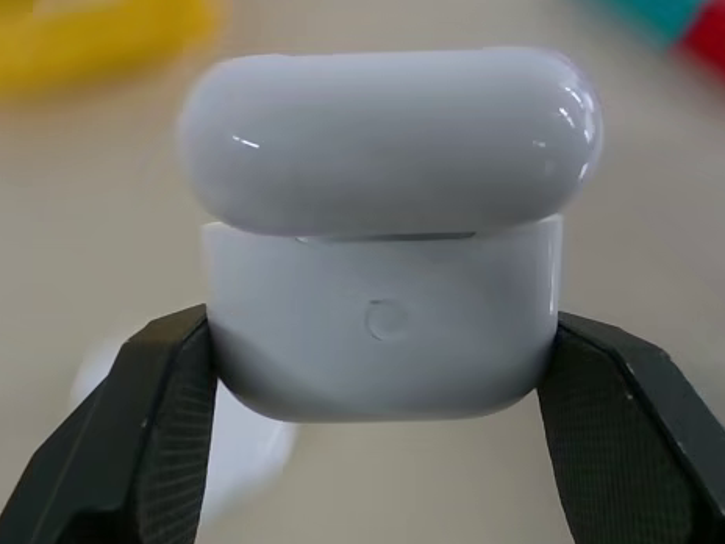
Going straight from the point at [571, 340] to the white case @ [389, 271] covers 1.1 in.
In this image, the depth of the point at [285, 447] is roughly 6.0 in.
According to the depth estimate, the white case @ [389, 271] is 3.3 in from the camera.
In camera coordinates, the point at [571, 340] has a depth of 3.4 in.
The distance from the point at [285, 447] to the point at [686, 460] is 4.3 in.
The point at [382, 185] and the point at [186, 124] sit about 1.0 in from each other.
